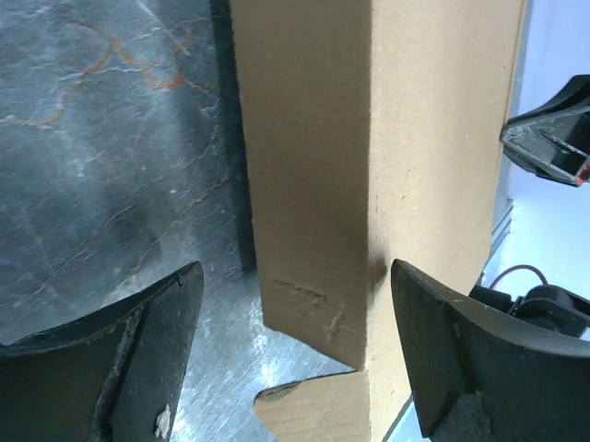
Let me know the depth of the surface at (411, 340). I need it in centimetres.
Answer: About 12.1 centimetres.
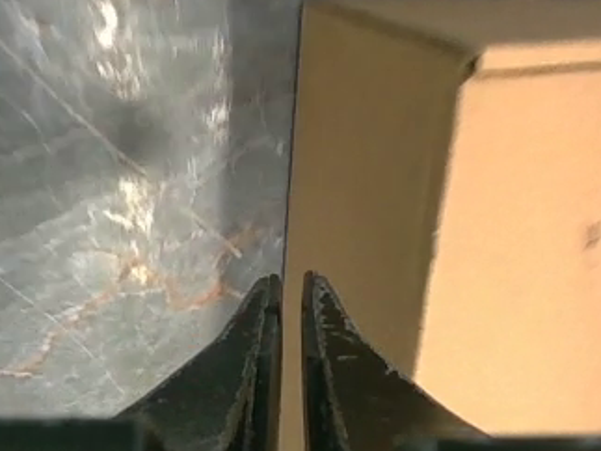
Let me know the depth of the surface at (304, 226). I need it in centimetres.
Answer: About 19.3 centimetres.
